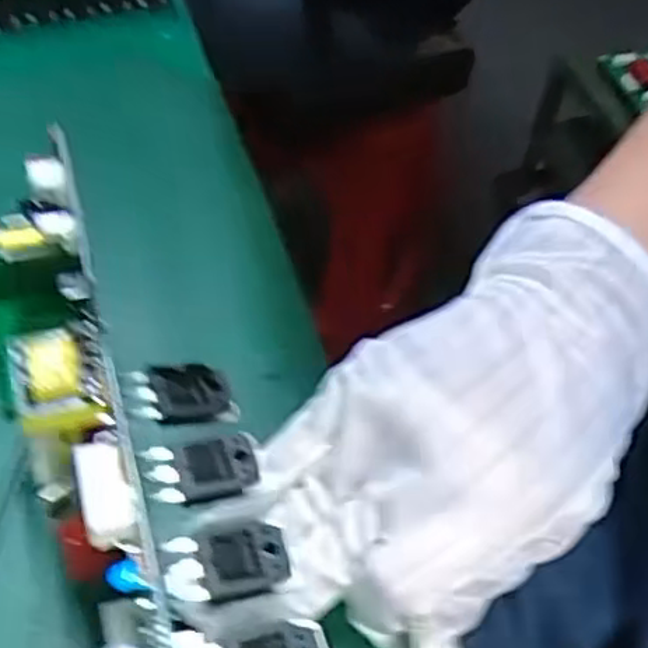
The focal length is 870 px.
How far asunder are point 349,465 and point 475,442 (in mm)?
41

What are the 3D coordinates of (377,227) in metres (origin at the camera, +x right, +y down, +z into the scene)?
(0.068, -0.124, 1.147)

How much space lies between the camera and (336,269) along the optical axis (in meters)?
1.18

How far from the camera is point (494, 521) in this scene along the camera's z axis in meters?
0.24

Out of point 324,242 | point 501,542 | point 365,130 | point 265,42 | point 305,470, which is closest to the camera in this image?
point 501,542

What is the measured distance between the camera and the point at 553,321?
0.27 m

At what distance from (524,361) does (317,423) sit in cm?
6.5

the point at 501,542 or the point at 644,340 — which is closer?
the point at 501,542

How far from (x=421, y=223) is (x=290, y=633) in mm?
1054

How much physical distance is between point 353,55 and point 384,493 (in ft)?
2.47

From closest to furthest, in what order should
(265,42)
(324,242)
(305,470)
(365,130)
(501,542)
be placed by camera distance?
1. (501,542)
2. (305,470)
3. (265,42)
4. (365,130)
5. (324,242)

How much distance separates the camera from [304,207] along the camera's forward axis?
3.573ft

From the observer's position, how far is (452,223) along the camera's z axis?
4.002 feet

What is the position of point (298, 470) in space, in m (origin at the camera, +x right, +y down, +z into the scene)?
(-0.008, 0.046, 0.270)

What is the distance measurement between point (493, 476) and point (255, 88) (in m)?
0.74

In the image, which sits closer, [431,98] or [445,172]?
[431,98]

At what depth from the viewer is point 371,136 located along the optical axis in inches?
40.44

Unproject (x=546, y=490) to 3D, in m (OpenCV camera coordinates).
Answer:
(0.062, 0.047, 0.247)

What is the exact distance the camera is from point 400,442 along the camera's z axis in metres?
0.25

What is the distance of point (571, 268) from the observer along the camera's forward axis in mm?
284

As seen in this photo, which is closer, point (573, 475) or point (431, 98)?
point (573, 475)

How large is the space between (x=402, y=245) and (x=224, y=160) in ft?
2.56

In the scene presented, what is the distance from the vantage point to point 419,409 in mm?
252
